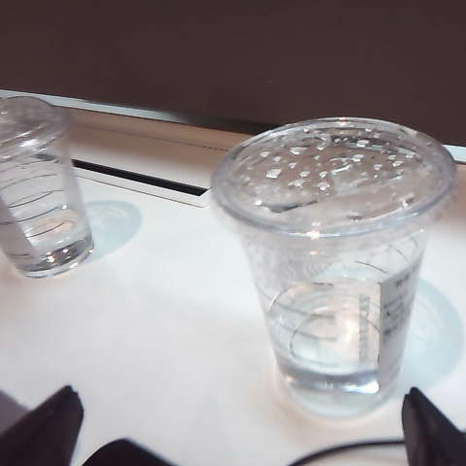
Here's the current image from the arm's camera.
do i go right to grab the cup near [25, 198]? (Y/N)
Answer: N
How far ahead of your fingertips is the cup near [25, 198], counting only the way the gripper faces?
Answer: about 7.9 inches
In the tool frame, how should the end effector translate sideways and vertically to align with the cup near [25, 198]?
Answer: left by 6.7 inches; down by 2.2 inches
